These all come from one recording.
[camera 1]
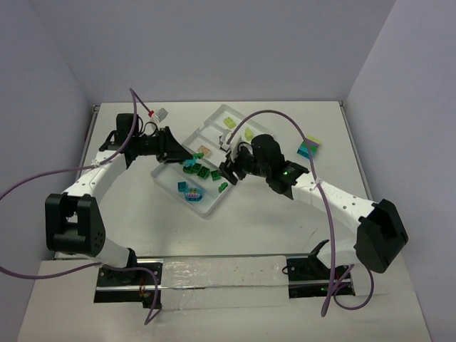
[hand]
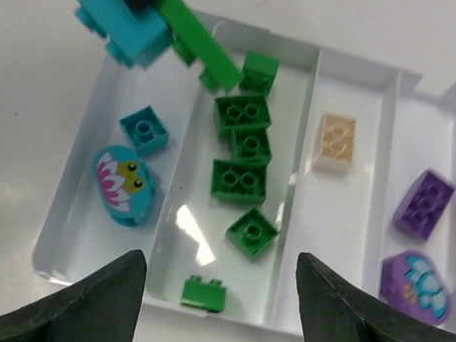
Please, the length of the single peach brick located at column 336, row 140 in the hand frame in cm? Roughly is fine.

Roughly 5 centimeters

